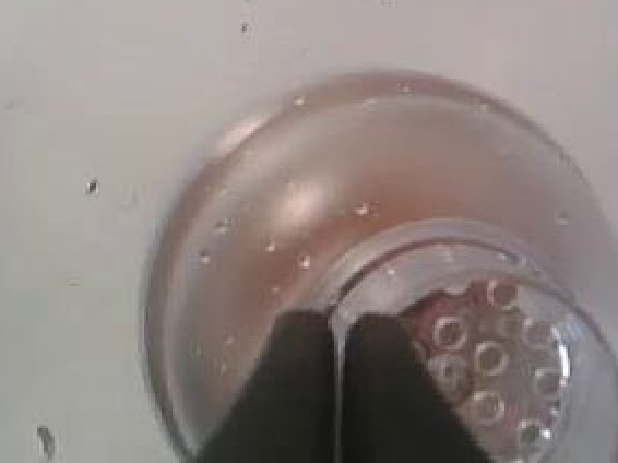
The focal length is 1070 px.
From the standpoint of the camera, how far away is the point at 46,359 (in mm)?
354

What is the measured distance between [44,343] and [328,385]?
270 mm

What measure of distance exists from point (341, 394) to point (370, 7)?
0.273 metres

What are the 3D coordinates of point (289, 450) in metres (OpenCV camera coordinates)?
(-0.002, 0.017, 0.088)

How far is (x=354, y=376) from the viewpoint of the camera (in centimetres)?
10.0

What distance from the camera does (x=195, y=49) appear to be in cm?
35.9

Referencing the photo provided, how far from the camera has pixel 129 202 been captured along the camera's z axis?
1.169 feet

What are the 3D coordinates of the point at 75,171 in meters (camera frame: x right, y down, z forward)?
(-0.078, -0.020, 0.358)

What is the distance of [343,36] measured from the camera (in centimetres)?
35.6

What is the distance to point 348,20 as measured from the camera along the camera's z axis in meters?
0.357

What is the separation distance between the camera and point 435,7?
1.164ft

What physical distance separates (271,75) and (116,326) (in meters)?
0.096

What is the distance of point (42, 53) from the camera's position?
14.29 inches

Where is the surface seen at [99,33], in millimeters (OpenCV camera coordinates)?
(-71, -67, 362)

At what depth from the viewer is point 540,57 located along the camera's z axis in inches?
13.81
